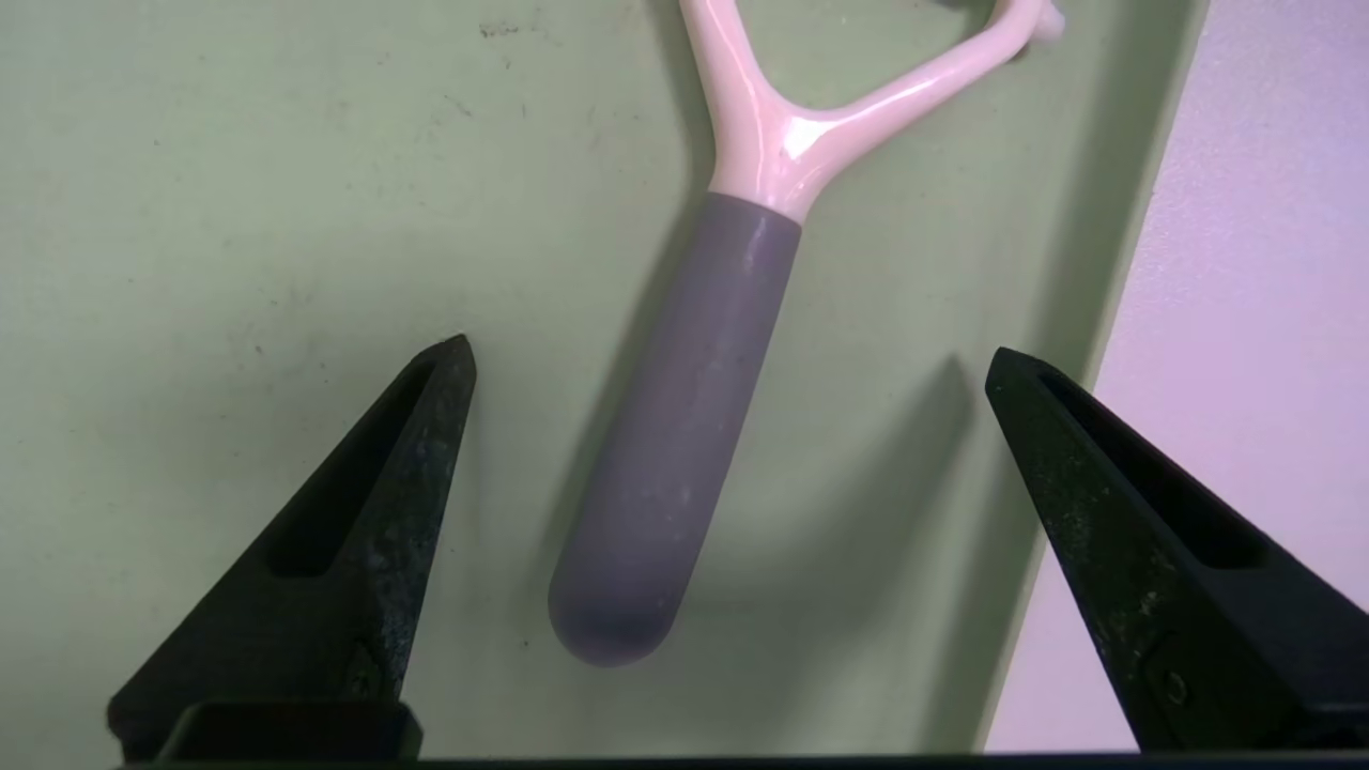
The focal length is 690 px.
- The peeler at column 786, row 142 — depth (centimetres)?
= 11.0
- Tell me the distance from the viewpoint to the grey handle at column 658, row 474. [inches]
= 4.6
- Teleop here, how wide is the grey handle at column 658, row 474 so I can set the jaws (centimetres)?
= 2.1
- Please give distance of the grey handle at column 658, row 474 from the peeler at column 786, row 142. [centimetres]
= 5.8
